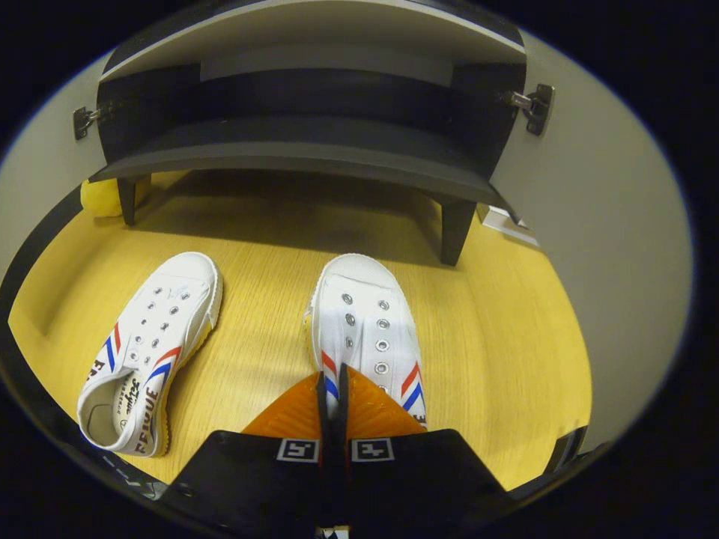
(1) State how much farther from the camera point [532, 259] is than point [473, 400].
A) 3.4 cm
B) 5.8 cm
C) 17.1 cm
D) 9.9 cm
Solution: C) 17.1 cm
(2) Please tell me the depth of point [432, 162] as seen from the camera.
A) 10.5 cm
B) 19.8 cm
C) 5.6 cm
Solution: B) 19.8 cm
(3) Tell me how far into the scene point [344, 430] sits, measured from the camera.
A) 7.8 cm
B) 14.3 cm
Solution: A) 7.8 cm
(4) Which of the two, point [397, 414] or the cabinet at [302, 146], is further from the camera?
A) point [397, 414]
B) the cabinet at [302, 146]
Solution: B) the cabinet at [302, 146]
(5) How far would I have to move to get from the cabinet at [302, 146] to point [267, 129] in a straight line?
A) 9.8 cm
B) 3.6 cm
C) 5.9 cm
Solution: A) 9.8 cm
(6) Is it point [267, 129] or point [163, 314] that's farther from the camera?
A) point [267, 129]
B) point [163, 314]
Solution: A) point [267, 129]
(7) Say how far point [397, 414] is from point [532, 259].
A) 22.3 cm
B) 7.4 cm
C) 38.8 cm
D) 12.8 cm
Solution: C) 38.8 cm
